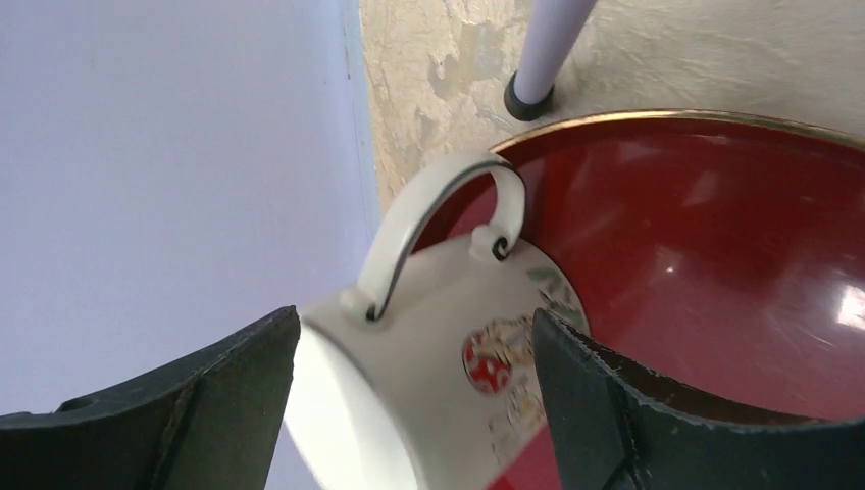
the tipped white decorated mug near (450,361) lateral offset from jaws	1.2cm right
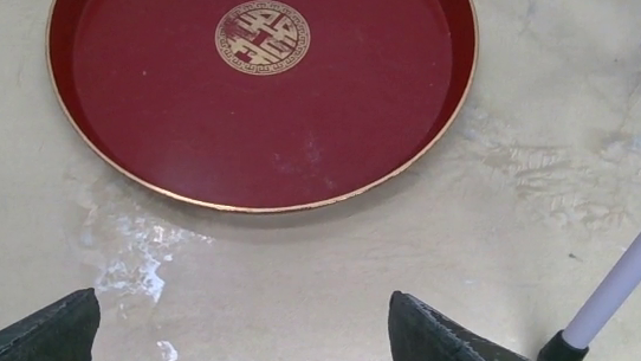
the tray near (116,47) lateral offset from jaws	10.5cm left
